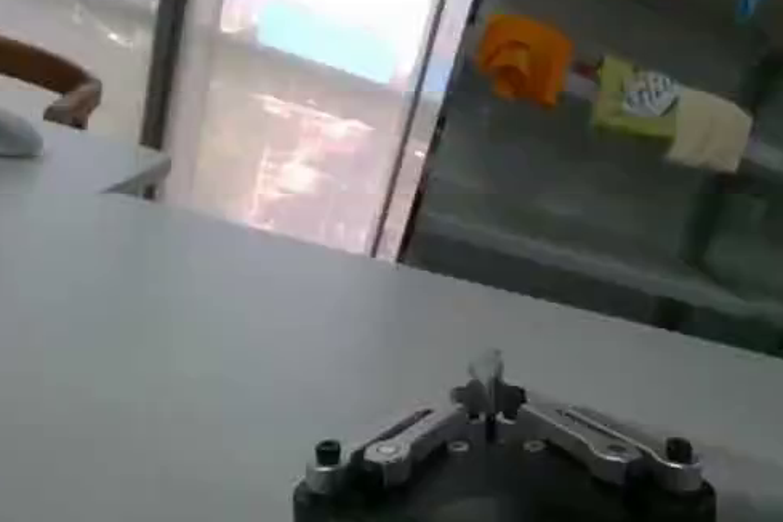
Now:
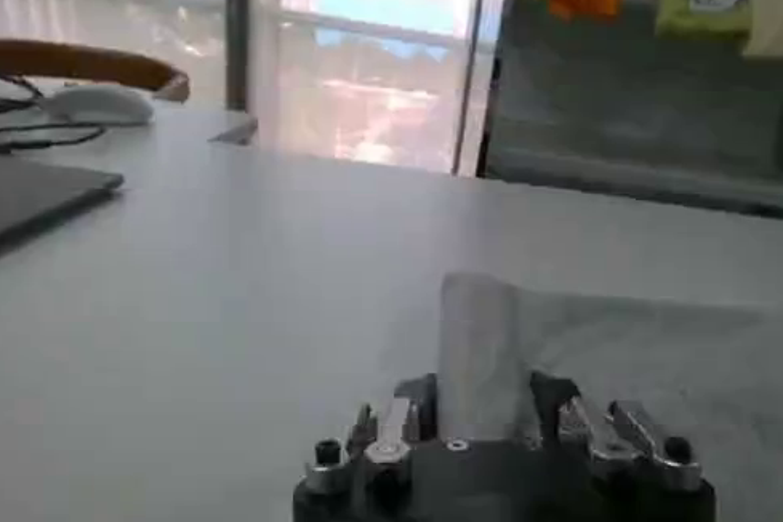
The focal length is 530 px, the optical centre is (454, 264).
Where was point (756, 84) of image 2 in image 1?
[673, 181]
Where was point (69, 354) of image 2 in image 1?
out of view
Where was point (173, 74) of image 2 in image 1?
[84, 79]
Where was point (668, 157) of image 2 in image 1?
[589, 240]
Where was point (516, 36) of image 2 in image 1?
[460, 103]
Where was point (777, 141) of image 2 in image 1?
[686, 236]
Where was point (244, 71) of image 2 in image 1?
[170, 87]
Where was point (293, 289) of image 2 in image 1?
[165, 428]
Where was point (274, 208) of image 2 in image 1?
[165, 296]
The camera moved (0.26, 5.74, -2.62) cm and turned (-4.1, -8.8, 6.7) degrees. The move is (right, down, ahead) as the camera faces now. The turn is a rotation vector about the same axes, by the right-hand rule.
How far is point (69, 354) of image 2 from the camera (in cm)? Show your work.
In image 1: out of view, so can't triangulate
Estimated depth ≈ 21.3 cm
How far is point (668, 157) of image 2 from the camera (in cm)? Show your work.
In image 1: (589, 240)
Lens distortion: small
Without the rotation = (589, 240) rotated by (4.1, 8.8, -6.7) degrees = (675, 178)
Shift in y = 178 - 157 = 21 px
Pixels from centre = 178 - 264 = -86 px
Depth = (focal length · move down - pixels from centre · move ahead) / shift = (530 · 5.74 - (-86) · (-2.62)) / 21 = (3042.2 - 225.32) / 21 = 2816.88 / 21 = 134.1 cm
